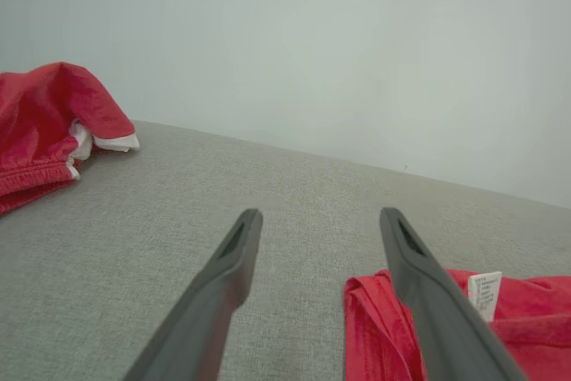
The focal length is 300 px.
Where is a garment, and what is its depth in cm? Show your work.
Location: (14, 125)
Edge pixels: (1, 73), (37, 198)
Size in the image = √((37 - 1)² + (198 - 73)²) = 130 px
Physical size ≈ 9.6 cm
Distance = focal length × physical size / size in the image = 300 × 9.6 / 130 = 22.2 cm
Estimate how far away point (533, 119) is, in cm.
67.4
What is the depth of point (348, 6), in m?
0.554
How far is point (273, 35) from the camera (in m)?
0.578
